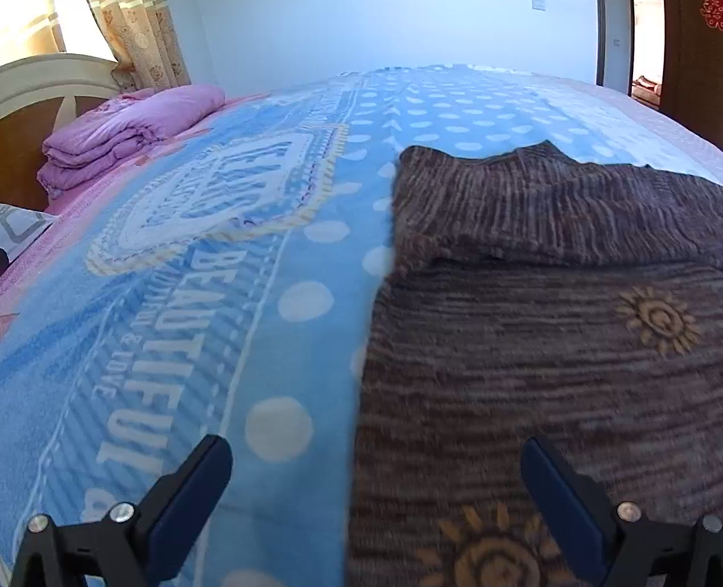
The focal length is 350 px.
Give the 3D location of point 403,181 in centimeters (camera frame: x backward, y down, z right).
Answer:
(-27.0, -9.1, 3.3)

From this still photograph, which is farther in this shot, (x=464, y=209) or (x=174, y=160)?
(x=174, y=160)

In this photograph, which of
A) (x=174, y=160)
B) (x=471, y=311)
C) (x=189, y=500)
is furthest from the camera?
(x=174, y=160)

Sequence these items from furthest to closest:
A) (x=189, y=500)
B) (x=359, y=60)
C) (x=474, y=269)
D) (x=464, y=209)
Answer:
(x=359, y=60), (x=464, y=209), (x=474, y=269), (x=189, y=500)

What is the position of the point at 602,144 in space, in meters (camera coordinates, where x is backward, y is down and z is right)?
(-0.340, -0.205, 0.304)

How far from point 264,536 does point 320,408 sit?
2.20 inches

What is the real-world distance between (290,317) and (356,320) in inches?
1.37

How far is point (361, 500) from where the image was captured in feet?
0.33

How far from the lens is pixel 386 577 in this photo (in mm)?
80

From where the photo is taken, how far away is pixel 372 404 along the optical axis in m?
0.13

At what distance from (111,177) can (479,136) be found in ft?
2.18

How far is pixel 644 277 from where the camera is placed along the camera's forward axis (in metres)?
0.16

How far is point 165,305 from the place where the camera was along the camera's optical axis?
20.2cm

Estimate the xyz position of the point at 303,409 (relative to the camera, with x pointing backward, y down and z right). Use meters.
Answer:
(-0.134, 0.047, -0.024)

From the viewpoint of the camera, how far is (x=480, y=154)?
32.6cm

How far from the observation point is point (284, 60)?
179.7 centimetres

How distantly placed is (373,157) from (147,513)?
339 millimetres

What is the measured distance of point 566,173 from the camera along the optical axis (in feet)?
0.81

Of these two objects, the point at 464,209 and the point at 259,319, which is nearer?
the point at 259,319

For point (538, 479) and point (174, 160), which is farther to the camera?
point (174, 160)

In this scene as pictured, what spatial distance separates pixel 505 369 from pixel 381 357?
0.05 meters

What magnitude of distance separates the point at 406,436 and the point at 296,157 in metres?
0.33

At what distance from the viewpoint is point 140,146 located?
70.1 centimetres
